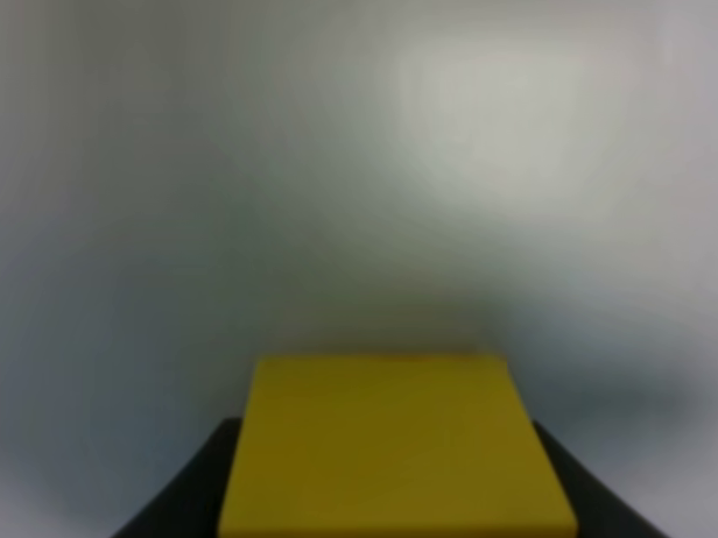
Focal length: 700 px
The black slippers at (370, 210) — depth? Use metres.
no black slippers in view
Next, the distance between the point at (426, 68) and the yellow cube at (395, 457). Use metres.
approximately 0.062 m
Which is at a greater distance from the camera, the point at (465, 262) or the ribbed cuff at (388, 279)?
ribbed cuff not found
